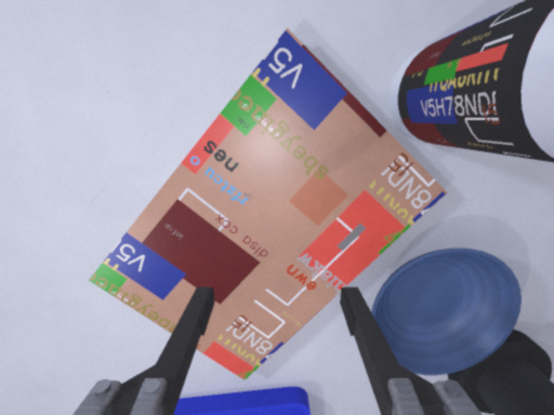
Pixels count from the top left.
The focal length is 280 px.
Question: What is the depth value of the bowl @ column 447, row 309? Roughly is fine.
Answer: 26 cm

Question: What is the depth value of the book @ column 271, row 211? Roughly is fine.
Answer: 22 cm

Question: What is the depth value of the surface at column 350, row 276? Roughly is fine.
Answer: 24 cm

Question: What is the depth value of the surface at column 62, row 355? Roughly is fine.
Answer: 27 cm

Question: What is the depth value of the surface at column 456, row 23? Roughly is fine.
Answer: 20 cm

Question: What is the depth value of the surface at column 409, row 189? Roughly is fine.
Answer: 22 cm

